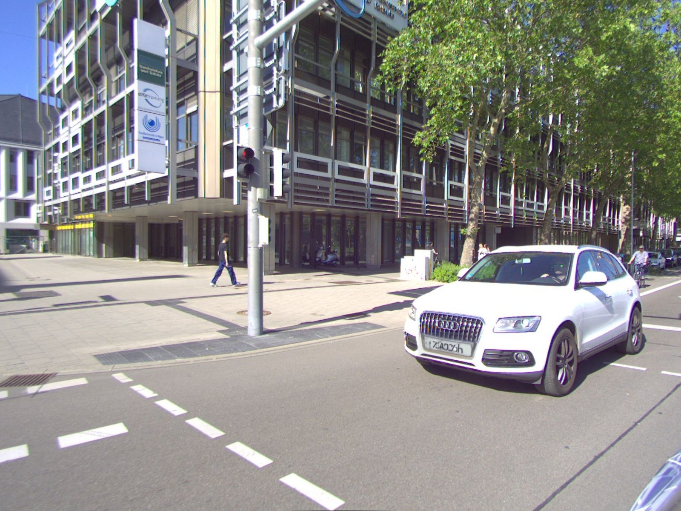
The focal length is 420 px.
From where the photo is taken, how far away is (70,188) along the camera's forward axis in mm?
26295

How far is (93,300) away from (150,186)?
8.06m

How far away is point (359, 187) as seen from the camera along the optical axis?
67.5ft

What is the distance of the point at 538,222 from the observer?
37.1 m

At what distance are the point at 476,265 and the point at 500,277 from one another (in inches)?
28.5

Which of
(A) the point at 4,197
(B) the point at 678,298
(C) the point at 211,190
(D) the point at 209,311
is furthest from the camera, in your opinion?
(A) the point at 4,197

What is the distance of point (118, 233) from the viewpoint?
35629 mm

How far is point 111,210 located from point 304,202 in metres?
13.0

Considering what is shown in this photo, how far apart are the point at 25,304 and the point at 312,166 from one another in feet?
41.2

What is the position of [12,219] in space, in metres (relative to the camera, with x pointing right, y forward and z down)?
(-40.97, 52.95, -4.25)

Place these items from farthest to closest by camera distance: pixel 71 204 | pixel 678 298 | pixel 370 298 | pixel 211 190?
1. pixel 71 204
2. pixel 211 190
3. pixel 678 298
4. pixel 370 298

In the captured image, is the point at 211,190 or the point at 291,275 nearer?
the point at 211,190

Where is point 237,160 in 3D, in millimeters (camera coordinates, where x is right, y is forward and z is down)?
(-1772, 7255, -1572)

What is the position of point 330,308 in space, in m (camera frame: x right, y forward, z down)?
(-0.25, 10.59, 1.27)

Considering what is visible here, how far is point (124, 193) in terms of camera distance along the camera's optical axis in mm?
19327

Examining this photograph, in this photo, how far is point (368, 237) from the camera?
79.3 feet

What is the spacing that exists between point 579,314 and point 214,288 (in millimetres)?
11159

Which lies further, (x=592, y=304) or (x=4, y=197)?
(x=4, y=197)

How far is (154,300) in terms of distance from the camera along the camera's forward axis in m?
10.9

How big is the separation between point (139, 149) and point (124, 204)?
892 cm

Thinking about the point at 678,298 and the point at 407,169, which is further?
the point at 407,169

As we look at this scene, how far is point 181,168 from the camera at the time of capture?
16.1m

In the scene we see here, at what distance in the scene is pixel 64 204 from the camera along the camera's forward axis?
3060 cm
